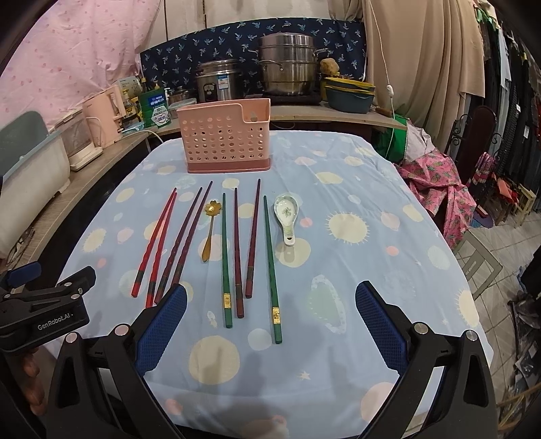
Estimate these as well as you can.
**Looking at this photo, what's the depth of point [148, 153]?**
76.2cm

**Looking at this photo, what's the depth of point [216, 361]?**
17.0cm

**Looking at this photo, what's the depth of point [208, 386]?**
15.0cm

